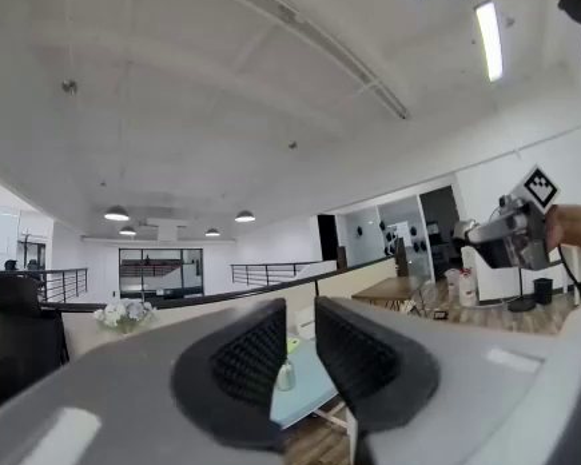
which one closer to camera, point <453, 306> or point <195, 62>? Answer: Looking at point <453, 306> and point <195, 62>, the camera sits closer to point <195, 62>.
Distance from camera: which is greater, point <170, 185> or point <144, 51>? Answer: Seen from the camera, of point <170, 185> and point <144, 51> the further one is point <170, 185>.
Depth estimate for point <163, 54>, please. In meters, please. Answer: The camera is separated from point <163, 54> by 1.63 metres.
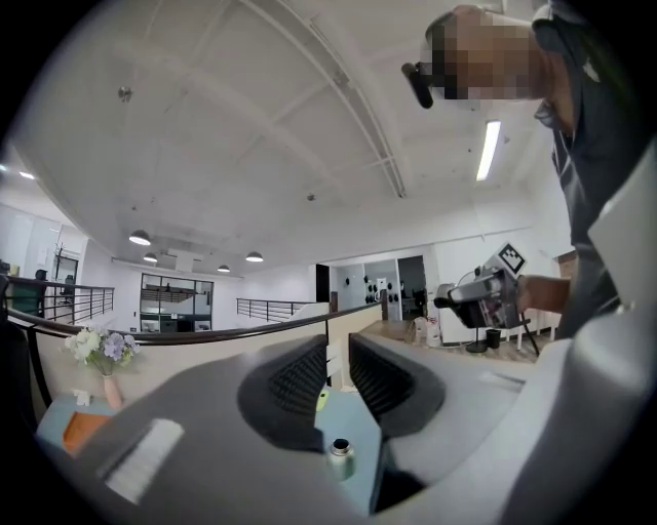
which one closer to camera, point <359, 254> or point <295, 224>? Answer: Looking at point <359, 254> and point <295, 224>, the camera sits closer to point <359, 254>.
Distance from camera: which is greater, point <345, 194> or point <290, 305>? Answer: Seen from the camera, of point <345, 194> and point <290, 305> the further one is point <290, 305>.
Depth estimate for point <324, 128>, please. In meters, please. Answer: The camera is separated from point <324, 128> by 1.99 metres.
